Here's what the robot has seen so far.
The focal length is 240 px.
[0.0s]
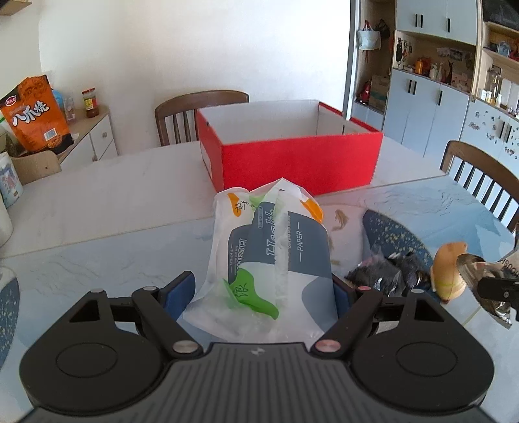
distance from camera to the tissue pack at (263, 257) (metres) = 0.12
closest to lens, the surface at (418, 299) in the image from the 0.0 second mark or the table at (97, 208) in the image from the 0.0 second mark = surface at (418, 299) in the image from the 0.0 second mark
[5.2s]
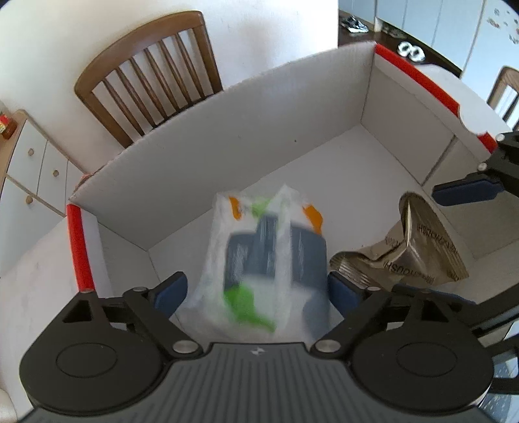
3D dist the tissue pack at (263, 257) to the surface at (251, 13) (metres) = 0.92
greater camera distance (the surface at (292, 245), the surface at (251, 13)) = surface at (251, 13)
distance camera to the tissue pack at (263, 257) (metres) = 0.12
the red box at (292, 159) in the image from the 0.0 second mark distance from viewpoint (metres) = 0.32
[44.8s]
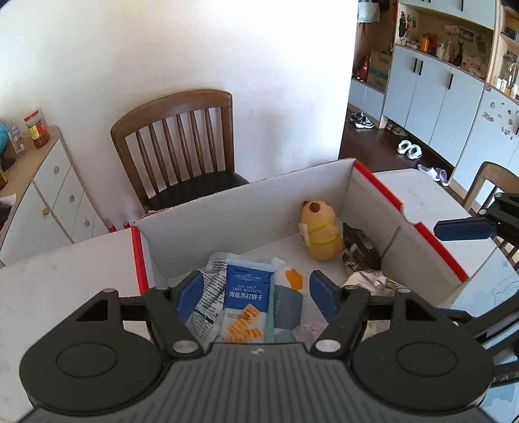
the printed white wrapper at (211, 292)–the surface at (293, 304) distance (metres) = 0.09
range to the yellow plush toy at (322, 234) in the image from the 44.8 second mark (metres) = 0.28
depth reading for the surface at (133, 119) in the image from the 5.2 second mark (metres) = 0.71
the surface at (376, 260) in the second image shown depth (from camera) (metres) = 0.16
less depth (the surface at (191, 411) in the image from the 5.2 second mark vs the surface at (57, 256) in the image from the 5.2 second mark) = surface at (191, 411) in the image from the 5.2 second mark
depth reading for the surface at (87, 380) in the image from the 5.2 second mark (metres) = 0.04
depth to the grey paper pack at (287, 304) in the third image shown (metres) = 0.24
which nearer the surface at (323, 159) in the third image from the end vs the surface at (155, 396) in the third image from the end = surface at (155, 396) in the third image from the end
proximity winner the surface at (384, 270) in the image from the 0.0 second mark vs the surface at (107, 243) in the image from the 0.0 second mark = surface at (384, 270) in the image from the 0.0 second mark
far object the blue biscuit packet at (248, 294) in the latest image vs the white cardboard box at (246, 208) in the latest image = white cardboard box
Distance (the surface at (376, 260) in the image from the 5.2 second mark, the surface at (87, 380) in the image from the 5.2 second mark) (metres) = 0.18
